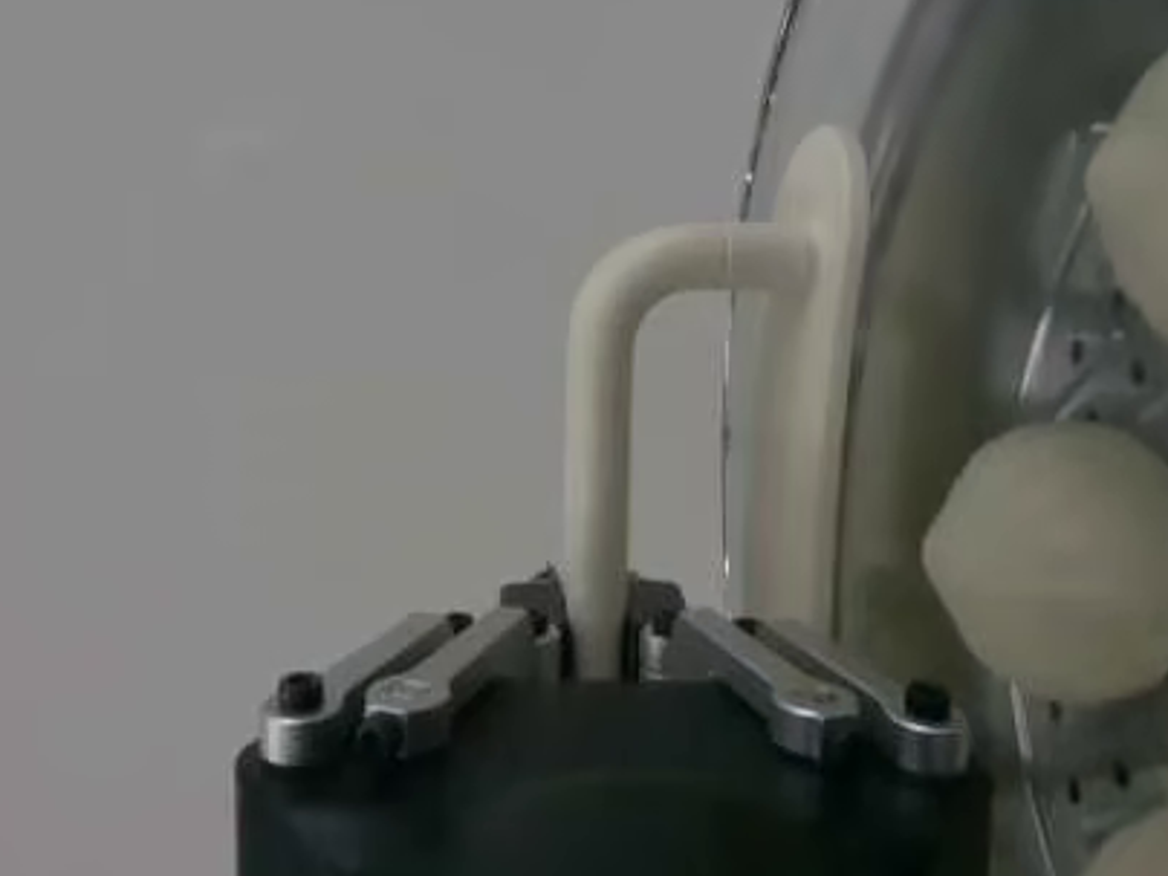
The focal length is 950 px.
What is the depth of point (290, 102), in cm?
48.3
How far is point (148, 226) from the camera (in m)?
0.498
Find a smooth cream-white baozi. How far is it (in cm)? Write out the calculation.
Pixel: (1056, 539)
Endpoints: (1058, 426), (1058, 698)
Size in pixels = 698 - 426 = 272 px
Real size ~ 7.0 cm
Depth = focal length * real size / size in pixels = 950 * 7.0 / 272 = 24.4 cm
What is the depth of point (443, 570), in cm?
53.8
